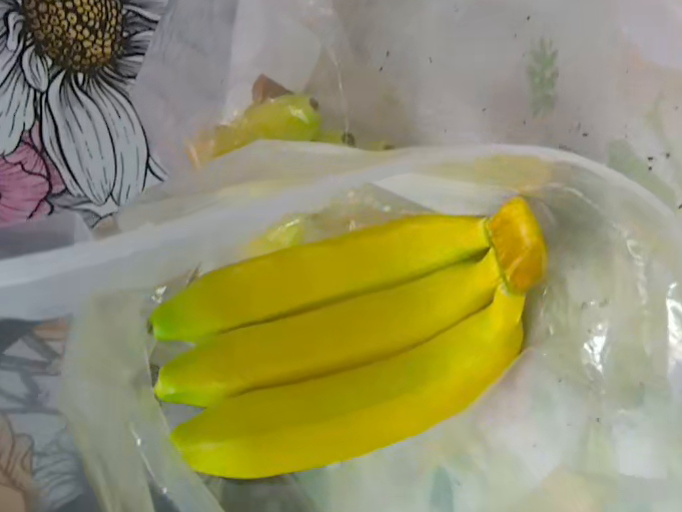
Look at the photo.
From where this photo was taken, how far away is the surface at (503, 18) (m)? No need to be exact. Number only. 0.34
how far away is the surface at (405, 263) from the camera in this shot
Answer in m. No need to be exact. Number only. 0.28
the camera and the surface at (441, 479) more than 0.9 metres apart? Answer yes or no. no
